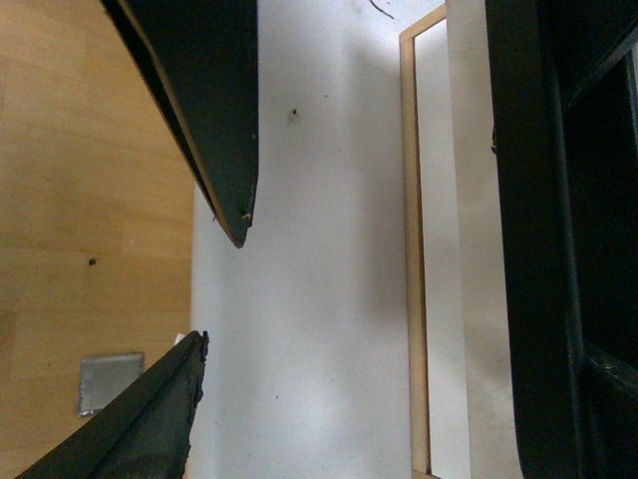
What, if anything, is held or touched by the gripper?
Nothing that can be seen
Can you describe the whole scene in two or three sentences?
A wooden surface fills the left side, with a small grey, squarish object lying on it. A plain white surface runs through the middle, with a thin light wood strip along its right side and a large black object beyond that. Dark pieces also reach in from the top and the lower left.
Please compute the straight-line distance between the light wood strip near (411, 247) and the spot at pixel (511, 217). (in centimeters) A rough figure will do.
22 centimeters.
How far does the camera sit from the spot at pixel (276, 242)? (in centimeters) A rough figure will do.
24 centimeters.
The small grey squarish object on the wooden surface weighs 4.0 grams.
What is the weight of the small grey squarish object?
The small grey squarish object weighs 4.0 grams.
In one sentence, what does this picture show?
It is a close view of a wooden surface and a white surface, with dark parts coming in from the edges and a small grey object at the lower left.
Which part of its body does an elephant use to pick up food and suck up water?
An elephant uses its trunk.
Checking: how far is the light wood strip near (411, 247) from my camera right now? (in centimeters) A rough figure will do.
31 centimeters.
